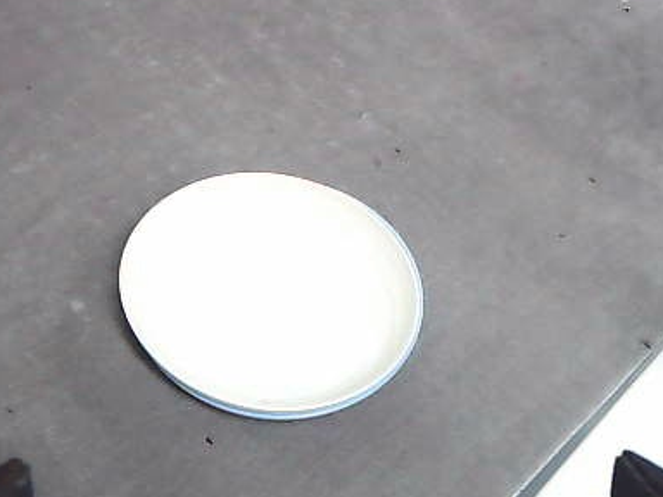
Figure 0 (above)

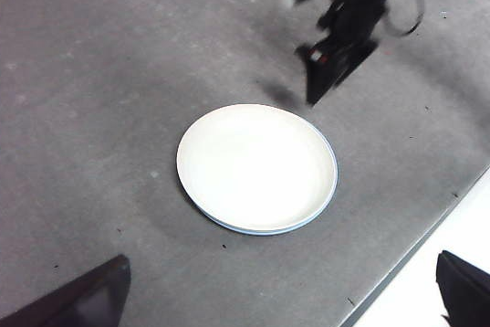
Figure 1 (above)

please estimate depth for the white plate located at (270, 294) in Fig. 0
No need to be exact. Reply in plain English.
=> Approximately 56 centimetres.
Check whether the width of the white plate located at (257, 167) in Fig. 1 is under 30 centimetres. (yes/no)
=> yes
